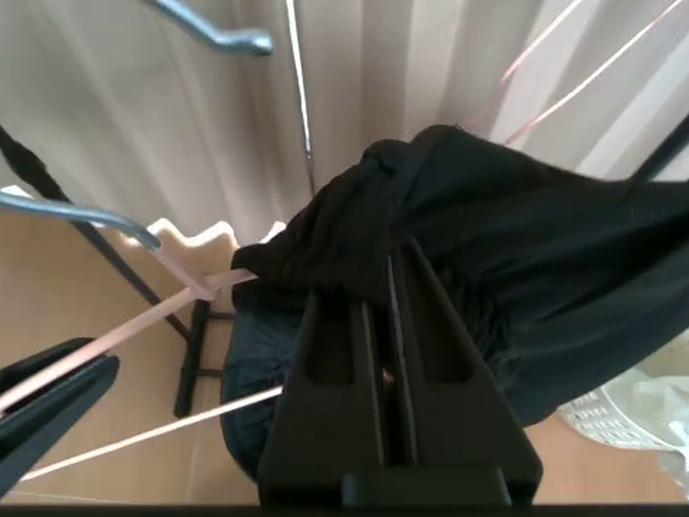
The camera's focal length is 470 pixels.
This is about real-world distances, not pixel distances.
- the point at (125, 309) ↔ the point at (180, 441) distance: 398mm
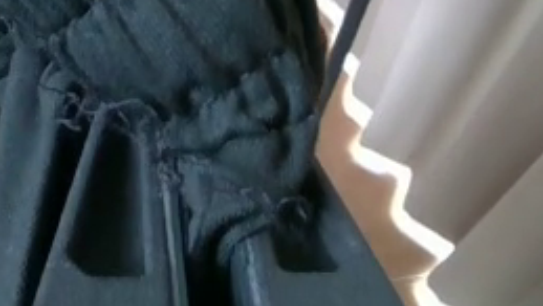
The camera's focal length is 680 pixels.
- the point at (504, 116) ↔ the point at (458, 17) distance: 179mm
